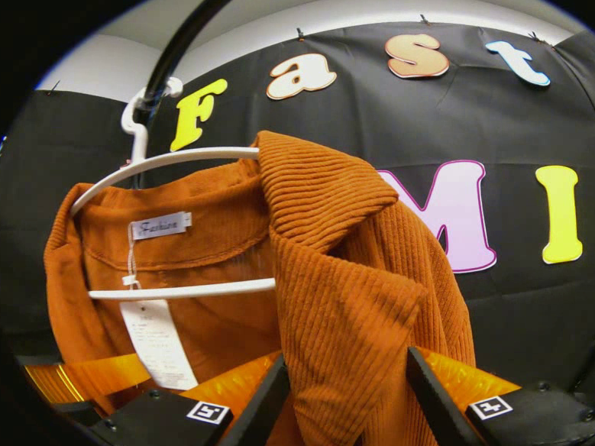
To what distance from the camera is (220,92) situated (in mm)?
766

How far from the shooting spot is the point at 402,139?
507 millimetres

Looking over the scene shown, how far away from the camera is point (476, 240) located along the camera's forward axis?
421mm

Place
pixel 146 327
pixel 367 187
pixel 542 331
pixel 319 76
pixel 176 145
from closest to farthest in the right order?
pixel 367 187 < pixel 146 327 < pixel 542 331 < pixel 319 76 < pixel 176 145

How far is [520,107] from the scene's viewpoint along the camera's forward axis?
376 millimetres

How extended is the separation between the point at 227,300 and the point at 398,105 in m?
0.621

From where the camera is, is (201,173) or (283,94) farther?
(283,94)

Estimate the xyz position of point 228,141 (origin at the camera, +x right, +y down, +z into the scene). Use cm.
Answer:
(-22.3, -28.6, 70.4)

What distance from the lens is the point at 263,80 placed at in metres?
0.696

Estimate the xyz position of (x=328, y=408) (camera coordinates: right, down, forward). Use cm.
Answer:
(0.9, 9.8, 8.3)

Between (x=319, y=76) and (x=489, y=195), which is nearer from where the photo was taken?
(x=489, y=195)

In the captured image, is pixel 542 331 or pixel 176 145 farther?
pixel 176 145

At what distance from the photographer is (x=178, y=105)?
0.866 m

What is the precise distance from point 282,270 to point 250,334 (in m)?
0.081

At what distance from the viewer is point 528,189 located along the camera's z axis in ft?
1.221

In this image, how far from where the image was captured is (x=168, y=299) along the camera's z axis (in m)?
0.147

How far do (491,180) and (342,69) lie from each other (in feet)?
1.815

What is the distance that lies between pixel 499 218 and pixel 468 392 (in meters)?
0.521

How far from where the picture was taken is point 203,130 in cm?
76.0

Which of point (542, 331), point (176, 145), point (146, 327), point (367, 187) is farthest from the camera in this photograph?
point (176, 145)

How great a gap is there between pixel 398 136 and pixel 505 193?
29.8 centimetres

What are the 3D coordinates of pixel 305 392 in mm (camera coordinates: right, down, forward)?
(-1, 94, 93)

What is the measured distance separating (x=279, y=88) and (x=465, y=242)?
0.720 meters
